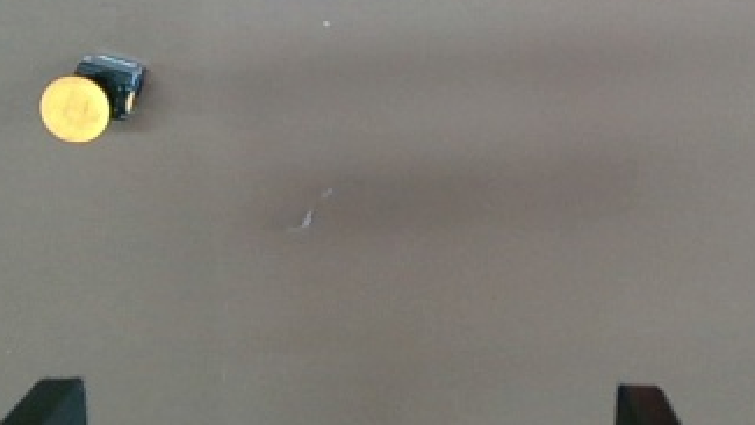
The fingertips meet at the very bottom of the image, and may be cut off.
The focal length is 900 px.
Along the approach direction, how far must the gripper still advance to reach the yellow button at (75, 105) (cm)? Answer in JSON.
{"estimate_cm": 35.0}
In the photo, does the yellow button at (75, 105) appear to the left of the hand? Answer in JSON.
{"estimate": true}
